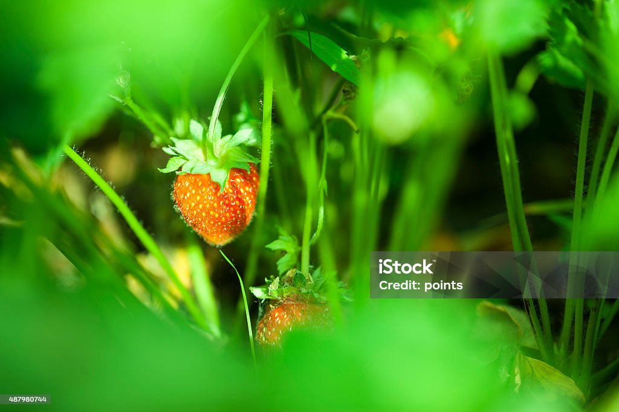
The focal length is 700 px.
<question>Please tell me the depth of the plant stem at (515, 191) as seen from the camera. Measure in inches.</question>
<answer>roughly 9.8 inches</answer>
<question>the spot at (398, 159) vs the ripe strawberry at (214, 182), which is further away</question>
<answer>the spot at (398, 159)</answer>
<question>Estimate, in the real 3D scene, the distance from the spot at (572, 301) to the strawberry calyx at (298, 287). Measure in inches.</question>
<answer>roughly 3.5 inches</answer>
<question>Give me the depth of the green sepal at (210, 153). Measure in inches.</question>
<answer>roughly 8.5 inches</answer>
